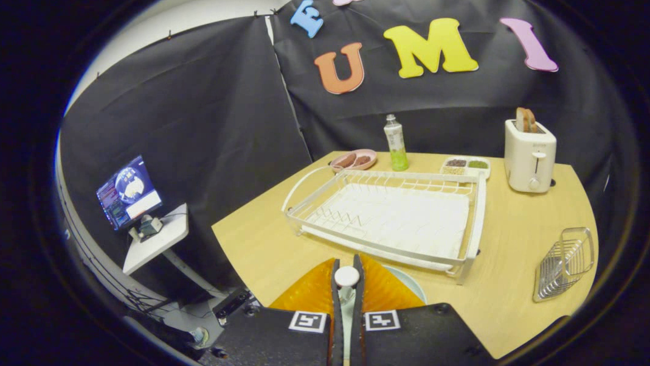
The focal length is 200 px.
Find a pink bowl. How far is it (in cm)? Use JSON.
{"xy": [352, 161], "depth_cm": 83.5}
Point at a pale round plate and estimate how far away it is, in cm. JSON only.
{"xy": [410, 281], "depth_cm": 23.3}
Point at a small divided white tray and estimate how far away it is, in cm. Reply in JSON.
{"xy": [466, 166], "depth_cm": 56.7}
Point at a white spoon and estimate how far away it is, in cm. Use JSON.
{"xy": [346, 277], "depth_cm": 10.4}
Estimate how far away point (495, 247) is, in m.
0.257
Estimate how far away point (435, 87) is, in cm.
64.3
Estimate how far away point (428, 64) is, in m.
0.599
